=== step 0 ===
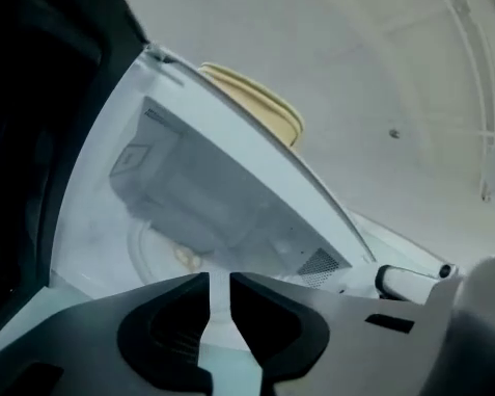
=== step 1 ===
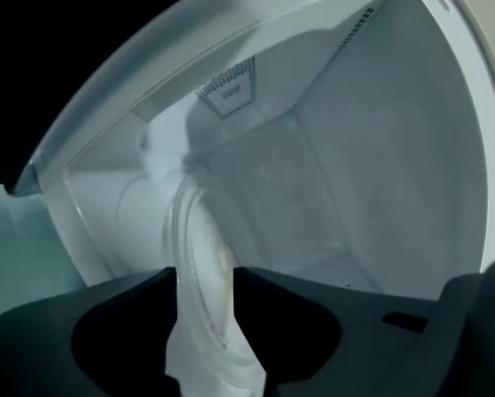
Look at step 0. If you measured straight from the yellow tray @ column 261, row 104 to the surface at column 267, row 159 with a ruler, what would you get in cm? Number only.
8.7
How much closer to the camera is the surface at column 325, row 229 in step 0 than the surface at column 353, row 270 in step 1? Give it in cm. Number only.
15.0
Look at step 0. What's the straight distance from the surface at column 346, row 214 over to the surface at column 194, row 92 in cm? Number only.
15.8
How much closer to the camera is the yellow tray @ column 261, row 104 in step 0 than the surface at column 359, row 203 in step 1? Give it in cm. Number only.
9.7
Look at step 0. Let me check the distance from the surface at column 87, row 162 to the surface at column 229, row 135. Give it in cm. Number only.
9.7
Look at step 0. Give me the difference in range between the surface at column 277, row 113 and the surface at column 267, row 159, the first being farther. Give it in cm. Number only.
5.0
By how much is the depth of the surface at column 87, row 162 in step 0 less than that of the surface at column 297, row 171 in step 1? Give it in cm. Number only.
23.2
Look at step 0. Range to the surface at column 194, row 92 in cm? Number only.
7.9
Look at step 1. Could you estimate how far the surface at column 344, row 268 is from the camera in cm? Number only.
30.2
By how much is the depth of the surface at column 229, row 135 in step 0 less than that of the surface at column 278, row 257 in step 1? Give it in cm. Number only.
24.3
